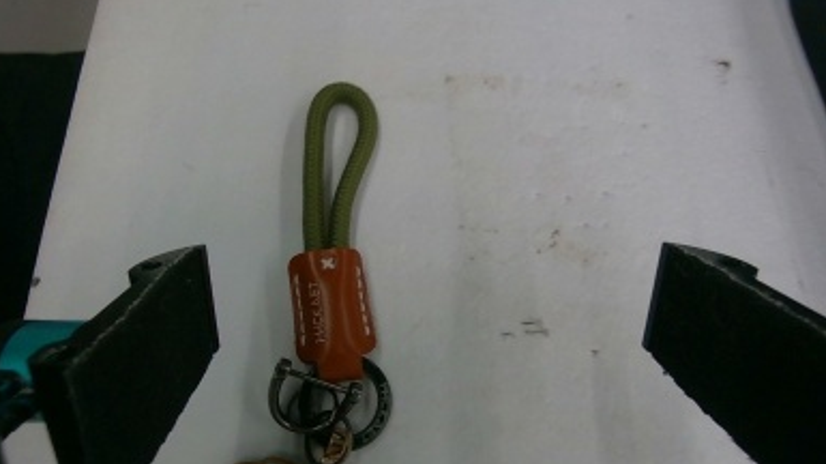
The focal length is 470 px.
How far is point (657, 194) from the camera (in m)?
0.172
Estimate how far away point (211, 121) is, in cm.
17.1
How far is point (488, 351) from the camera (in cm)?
15.0
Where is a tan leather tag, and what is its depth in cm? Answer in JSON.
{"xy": [333, 321], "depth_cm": 13.9}
